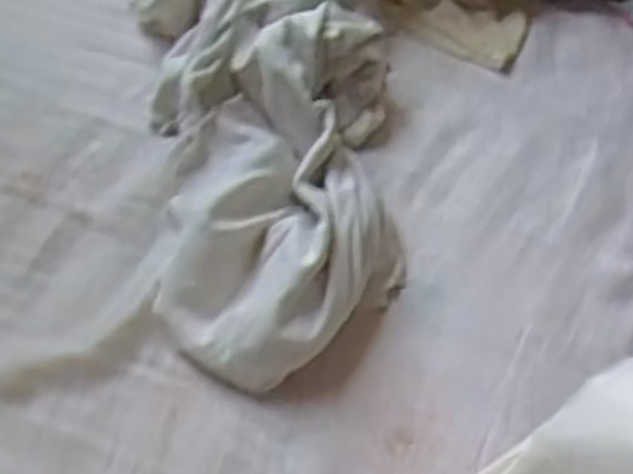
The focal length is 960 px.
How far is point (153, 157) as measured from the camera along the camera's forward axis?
2.240 feet

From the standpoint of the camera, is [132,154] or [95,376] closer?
[95,376]

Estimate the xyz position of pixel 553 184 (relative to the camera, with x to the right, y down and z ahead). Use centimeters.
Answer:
(16.3, -3.6, 65.9)

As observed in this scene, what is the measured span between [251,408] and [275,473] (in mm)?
44

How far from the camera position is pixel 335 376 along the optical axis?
59.3cm

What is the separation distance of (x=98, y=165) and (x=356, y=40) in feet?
0.652

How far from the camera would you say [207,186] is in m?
0.616

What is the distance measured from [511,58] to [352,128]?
13.2 centimetres

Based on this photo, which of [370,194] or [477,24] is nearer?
[370,194]

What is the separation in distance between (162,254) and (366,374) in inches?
6.10

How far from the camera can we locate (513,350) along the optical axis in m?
0.600

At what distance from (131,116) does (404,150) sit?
0.648 feet

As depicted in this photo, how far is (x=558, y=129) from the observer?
0.681m

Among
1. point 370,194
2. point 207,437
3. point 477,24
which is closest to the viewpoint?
point 207,437

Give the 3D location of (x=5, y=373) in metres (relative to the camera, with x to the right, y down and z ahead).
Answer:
(-0.196, 0.086, 0.604)

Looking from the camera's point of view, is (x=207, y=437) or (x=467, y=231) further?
(x=467, y=231)

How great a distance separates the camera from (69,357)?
1.979ft

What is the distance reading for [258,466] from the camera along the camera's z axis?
57.1cm

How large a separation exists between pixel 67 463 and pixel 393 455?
7.79 inches

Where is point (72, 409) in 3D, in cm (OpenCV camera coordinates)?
(-15.2, 10.7, 59.0)

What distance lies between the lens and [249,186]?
0.621 metres

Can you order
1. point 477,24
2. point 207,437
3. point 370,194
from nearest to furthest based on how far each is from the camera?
point 207,437 → point 370,194 → point 477,24

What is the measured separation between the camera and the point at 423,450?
57.2cm
